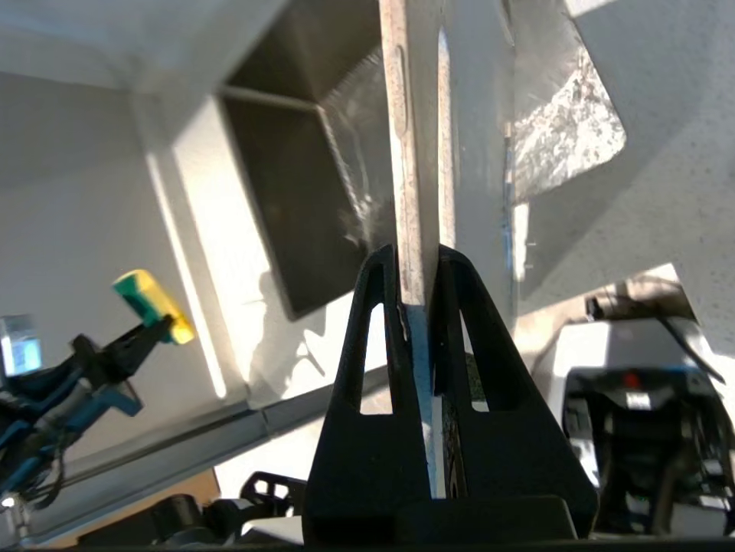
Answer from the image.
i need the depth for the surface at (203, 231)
I'd estimate 870 mm.
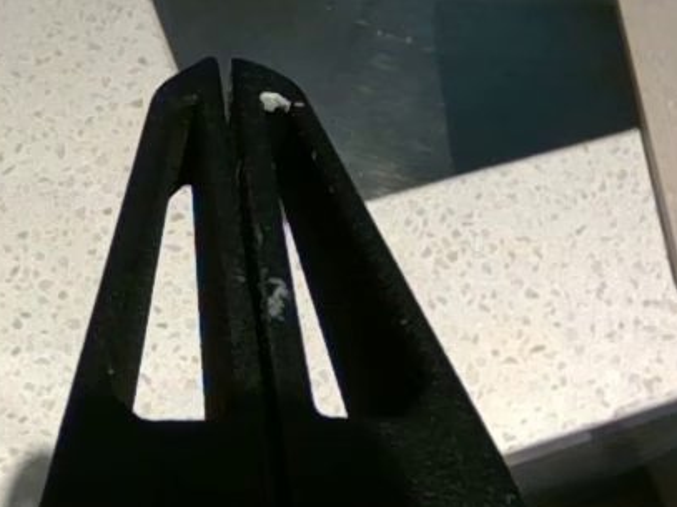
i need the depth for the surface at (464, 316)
I'd estimate 403 mm.
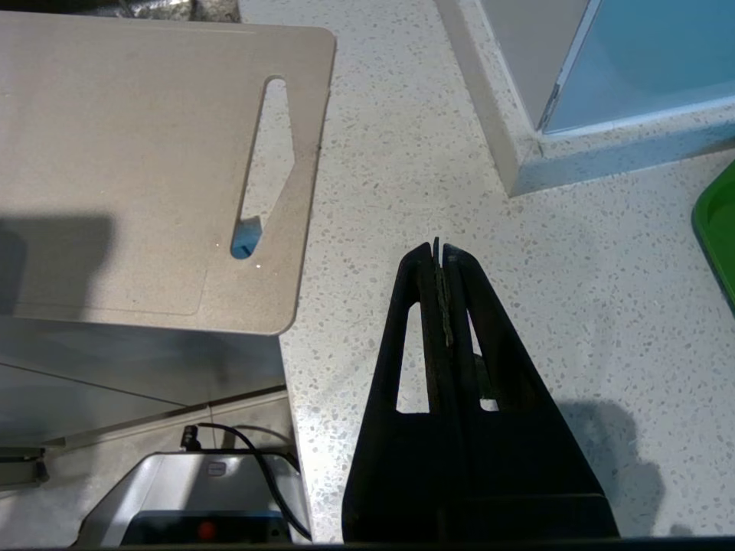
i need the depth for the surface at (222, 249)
I'd estimate 326 mm.
